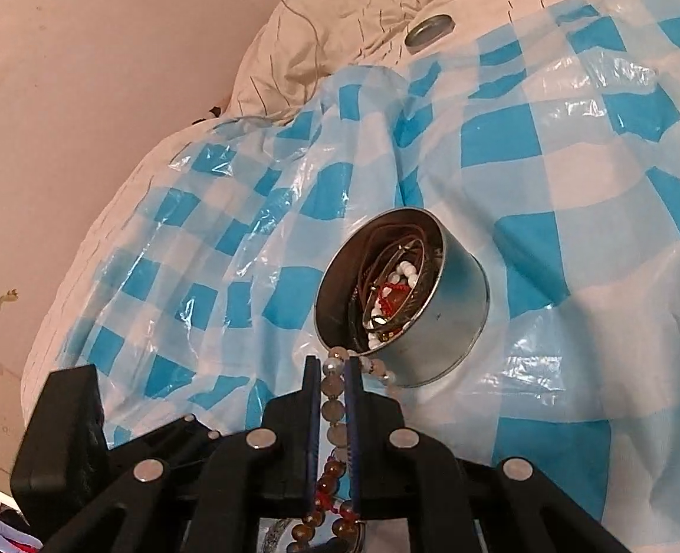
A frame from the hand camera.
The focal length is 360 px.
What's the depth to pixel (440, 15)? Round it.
About 52cm.
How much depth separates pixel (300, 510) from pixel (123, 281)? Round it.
37cm more distance.
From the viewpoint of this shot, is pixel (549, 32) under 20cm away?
No.
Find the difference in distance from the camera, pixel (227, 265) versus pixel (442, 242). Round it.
Close to 27cm.
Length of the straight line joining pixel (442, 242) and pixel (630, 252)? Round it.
It's about 10cm.
